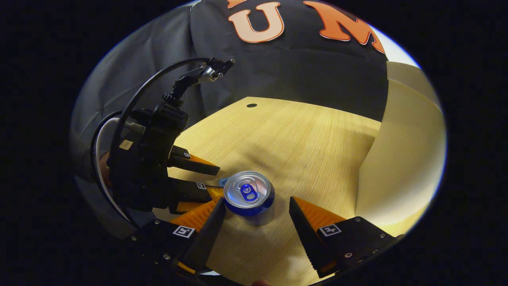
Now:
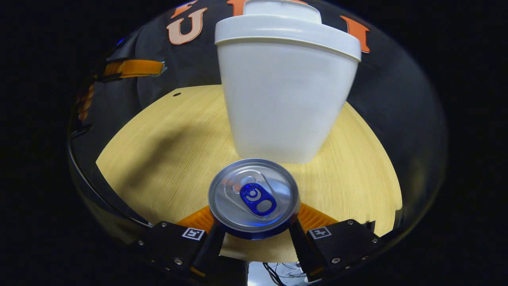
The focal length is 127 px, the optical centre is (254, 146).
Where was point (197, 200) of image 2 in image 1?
hidden
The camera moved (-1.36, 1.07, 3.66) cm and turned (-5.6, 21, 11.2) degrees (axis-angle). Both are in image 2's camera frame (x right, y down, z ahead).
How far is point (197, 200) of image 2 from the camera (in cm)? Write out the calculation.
Same point in image 1: hidden, so can't triangulate
Estimated depth ≈ 19.6 cm
